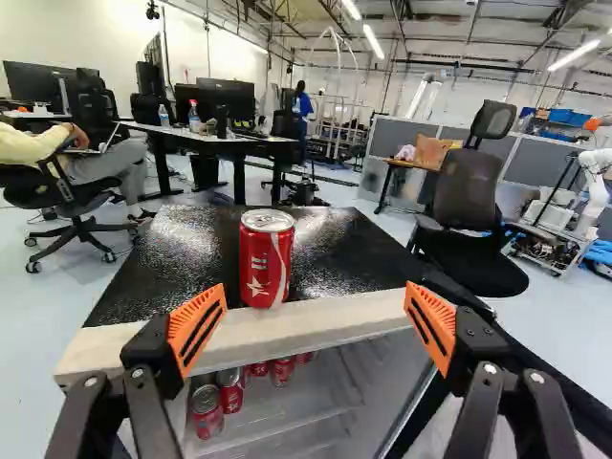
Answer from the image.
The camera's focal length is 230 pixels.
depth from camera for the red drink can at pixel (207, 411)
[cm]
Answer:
From where the picture was taken, the red drink can at pixel (207, 411) is about 42.0 cm away.
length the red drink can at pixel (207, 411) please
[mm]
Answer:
End to end, the red drink can at pixel (207, 411) spans about 98 mm.
